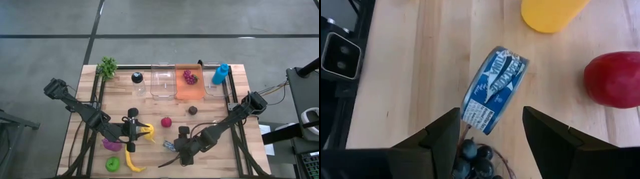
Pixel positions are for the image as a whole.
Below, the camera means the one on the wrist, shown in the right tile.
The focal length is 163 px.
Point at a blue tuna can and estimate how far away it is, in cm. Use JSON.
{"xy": [493, 90], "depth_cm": 12.6}
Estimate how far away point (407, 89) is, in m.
0.206
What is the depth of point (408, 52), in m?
0.217
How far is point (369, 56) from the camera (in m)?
0.214
